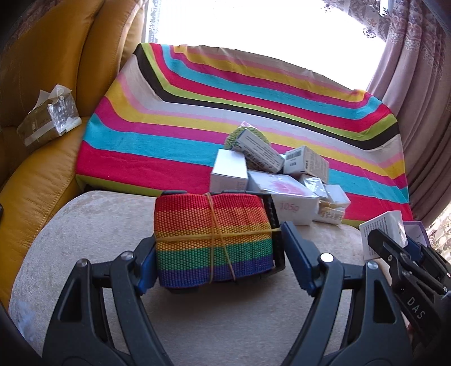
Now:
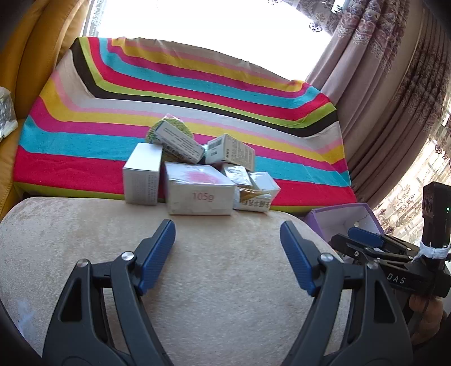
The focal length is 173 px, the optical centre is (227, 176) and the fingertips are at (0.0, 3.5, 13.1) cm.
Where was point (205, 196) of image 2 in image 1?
[291, 207]
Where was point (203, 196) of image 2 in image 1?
[289, 206]
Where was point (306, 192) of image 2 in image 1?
[370, 207]
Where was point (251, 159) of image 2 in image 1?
[325, 171]
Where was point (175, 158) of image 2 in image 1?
[255, 166]
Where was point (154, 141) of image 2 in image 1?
[235, 148]
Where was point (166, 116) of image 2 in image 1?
[243, 124]
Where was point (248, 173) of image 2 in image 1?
[323, 185]
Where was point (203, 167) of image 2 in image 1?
[284, 176]
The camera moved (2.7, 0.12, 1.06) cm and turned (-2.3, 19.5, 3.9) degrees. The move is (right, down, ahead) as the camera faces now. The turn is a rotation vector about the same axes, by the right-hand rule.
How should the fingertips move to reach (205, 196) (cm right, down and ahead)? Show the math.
Match in image 1: (291, 207)
Lens distortion: too large to triangulate
Estimated depth ≈ 15.6 cm
Right of the camera = (x − centre x) × depth ÷ focal length = (205 − 227) × 15.6 ÷ 173 = -2.0 cm
Down from the camera = (y − centre y) × depth ÷ focal length = (196 − 176) × 15.6 ÷ 173 = 1.8 cm
Offset = (right, down, depth) − fingertips = (-2.0, 1.8, 15.6) − (0.0, 3.5, 13.1) = (-2.0, -1.7, 2.5) cm
Is that point where the fingertips would close? no
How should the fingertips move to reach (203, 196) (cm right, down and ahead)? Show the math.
Match in image 1: (289, 206)
Lens distortion: too large to triangulate
Estimated depth ≈ 15.5 cm
Right of the camera = (x − centre x) × depth ÷ focal length = (203 − 227) × 15.5 ÷ 173 = -2.2 cm
Down from the camera = (y − centre y) × depth ÷ focal length = (196 − 176) × 15.5 ÷ 173 = 1.8 cm
Offset = (right, down, depth) − fingertips = (-2.2, 1.8, 15.5) − (0.0, 3.5, 13.1) = (-2.2, -1.7, 2.4) cm
Is that point where the fingertips would close? no
